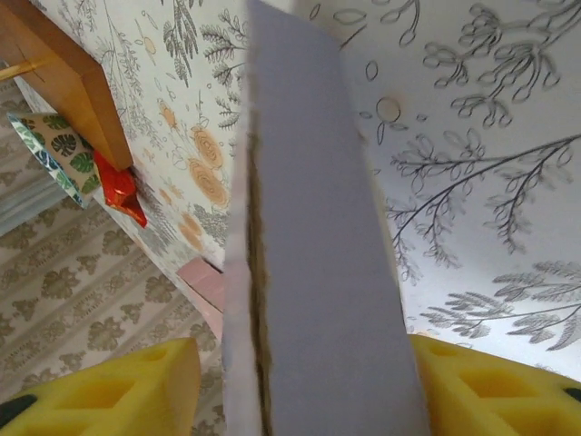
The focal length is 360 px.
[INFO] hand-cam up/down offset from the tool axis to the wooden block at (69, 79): 5.4 cm up
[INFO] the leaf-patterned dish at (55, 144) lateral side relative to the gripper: left
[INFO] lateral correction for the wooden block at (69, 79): left
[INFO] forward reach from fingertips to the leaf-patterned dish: 28.1 cm
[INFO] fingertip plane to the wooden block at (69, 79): 22.3 cm
